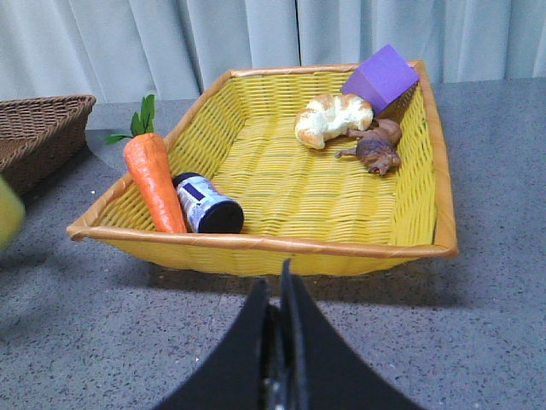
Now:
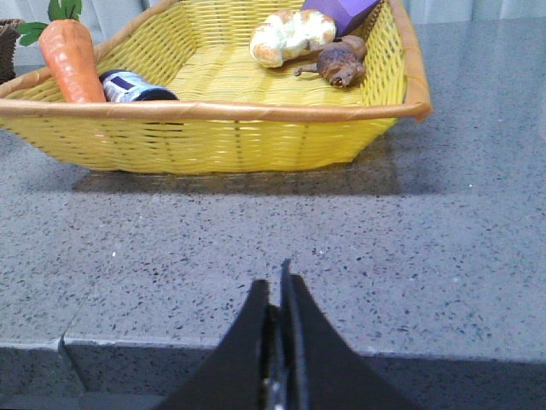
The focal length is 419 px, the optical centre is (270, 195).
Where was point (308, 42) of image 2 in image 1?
[347, 126]
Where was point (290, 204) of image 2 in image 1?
[337, 312]
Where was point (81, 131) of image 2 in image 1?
[167, 249]
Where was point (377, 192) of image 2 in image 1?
[412, 303]
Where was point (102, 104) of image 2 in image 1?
[188, 236]
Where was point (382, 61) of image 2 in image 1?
[415, 162]
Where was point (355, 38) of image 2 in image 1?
[390, 122]
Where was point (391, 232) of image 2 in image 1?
[424, 350]
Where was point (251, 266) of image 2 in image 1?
hidden
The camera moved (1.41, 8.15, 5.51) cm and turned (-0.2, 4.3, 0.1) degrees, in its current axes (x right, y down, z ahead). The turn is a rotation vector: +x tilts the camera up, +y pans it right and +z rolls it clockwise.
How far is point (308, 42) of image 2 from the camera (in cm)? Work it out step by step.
Match in image 1: (347, 126)
Lens distortion: small
With the camera's turn undone = (347, 126) rotated by (0.2, -4.3, -0.1) degrees = (315, 125)
Shift in y = 125 - 42 = 83 px
Pixels from centre = 125 - 195 = -70 px
Depth = (focal length · move down - pixels from centre · move ahead) / shift = (419 · 8.15 - (-70) · 5.51) / 83 = (3414.85 - (-385.7)) / 83 = 3800.55 / 83 = 45.8 cm
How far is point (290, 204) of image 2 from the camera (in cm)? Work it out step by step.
Match in image 1: (337, 312)
Lens distortion: small
With the camera's turn undone = (337, 312) rotated by (0.2, -4.3, -0.1) degrees = (305, 309)
Shift in y = 309 - 204 = 105 px
Pixels from centre = 309 - 195 = 114 px
Depth = (focal length · move down - pixels from centre · move ahead) / shift = (419 · 8.15 - 114 · 5.51) / 105 = (3414.85 - 628.14) / 105 = 2786.71 / 105 = 26.5 cm
